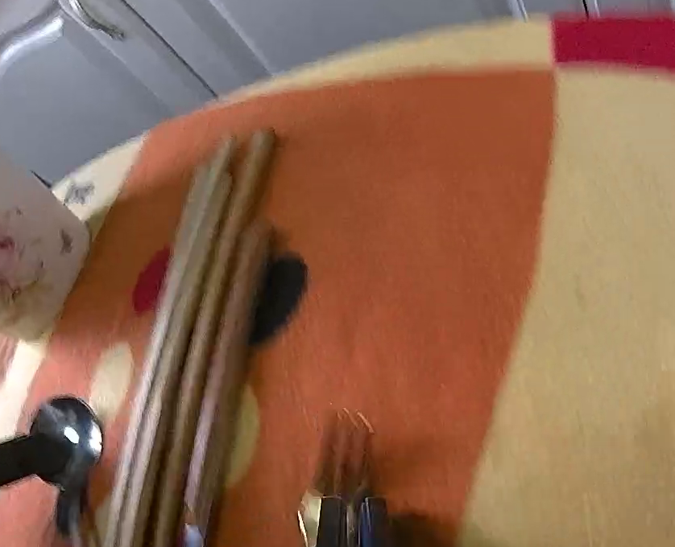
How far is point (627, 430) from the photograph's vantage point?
99 millimetres

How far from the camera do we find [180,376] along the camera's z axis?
0.174m

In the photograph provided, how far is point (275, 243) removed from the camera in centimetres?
19.4

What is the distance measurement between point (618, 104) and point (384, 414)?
5.36 inches

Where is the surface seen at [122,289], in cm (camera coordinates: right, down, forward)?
(-11.0, 0.5, 23.8)

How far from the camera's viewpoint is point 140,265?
240mm

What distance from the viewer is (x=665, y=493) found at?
8.7cm

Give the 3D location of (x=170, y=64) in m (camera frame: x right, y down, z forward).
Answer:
(-0.204, -0.273, 0.564)

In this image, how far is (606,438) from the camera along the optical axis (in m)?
0.101

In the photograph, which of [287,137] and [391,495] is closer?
[391,495]

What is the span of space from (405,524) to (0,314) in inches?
10.20

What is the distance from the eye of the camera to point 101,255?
272 millimetres

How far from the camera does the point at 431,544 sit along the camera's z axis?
4.22 inches

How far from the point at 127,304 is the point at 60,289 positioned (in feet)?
0.249

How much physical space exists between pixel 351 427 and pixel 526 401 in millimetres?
48

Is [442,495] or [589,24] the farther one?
[589,24]

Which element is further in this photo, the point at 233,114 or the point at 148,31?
the point at 148,31
